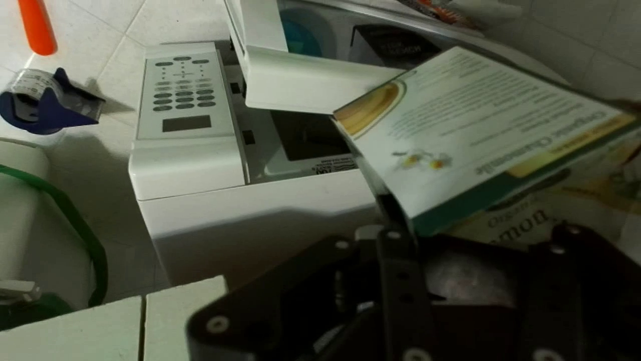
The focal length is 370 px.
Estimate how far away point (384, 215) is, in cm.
14.7
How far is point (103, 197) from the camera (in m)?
0.556
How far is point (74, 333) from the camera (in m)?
0.202
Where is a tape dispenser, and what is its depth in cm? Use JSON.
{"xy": [45, 106], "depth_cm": 39.9}
